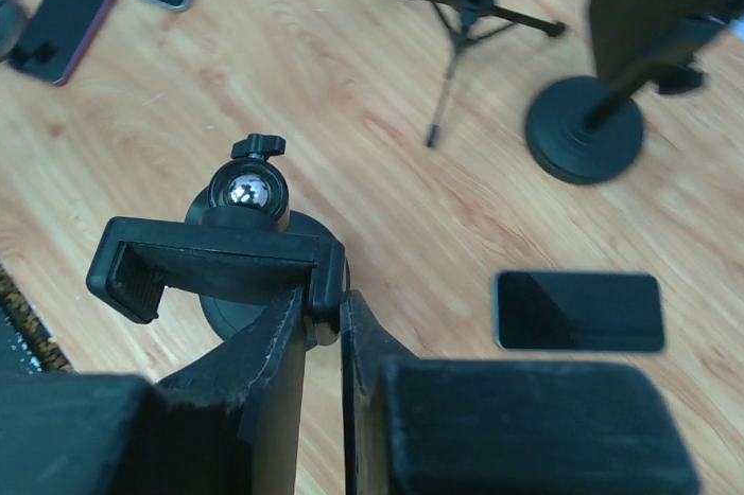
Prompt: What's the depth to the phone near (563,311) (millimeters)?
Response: 395 millimeters

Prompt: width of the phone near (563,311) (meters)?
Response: 0.068 meters

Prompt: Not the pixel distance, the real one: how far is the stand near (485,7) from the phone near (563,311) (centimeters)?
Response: 27.4 centimeters

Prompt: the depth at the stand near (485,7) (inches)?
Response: 15.6 inches

